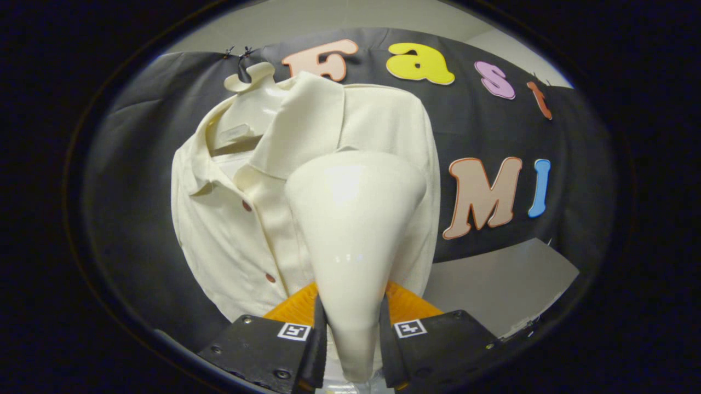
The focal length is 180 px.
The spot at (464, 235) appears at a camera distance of 44.5 centimetres.
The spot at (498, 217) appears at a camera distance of 41.6 centimetres.
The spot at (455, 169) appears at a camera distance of 38.5 centimetres.
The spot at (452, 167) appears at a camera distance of 38.3 centimetres.
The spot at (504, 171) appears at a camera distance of 36.7 centimetres.
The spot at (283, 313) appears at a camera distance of 7.5 centimetres.
